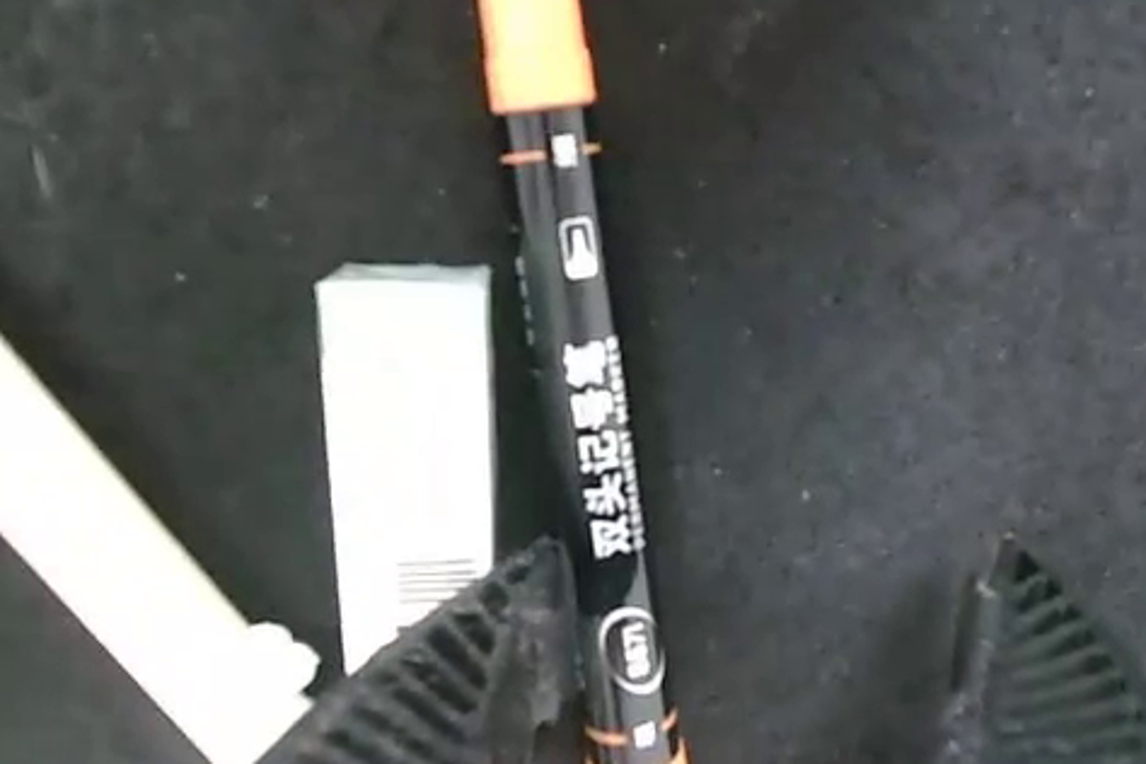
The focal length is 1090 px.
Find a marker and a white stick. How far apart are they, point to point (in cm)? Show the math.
Marker: at (586, 426), depth ≈ 12.5 cm
White stick: at (76, 525), depth ≈ 12.4 cm
Difference across the image ≈ 5.8 cm
Depth difference = 12.5 - 12.4 = 0.1 cm
Straight-line distance = √(difference across the image² + depth difference²) = √(5.8² + 0.1²) = 5.8 cm
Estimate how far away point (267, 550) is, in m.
0.130
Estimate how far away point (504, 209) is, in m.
0.122
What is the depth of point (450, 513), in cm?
12.5
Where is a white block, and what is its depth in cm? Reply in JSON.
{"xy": [407, 453], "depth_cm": 12.3}
